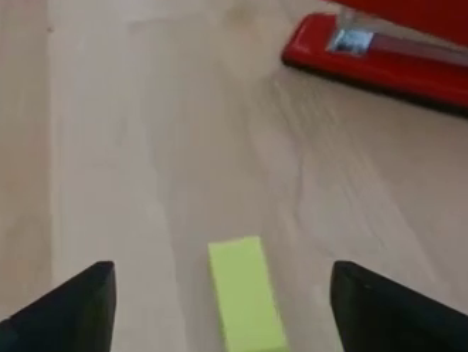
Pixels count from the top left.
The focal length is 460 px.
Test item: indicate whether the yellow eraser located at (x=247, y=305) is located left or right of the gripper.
right
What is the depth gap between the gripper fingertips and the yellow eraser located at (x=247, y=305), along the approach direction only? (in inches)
1.5 in
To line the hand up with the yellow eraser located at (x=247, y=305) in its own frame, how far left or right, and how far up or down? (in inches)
0.5 in to the right; 1.3 in down
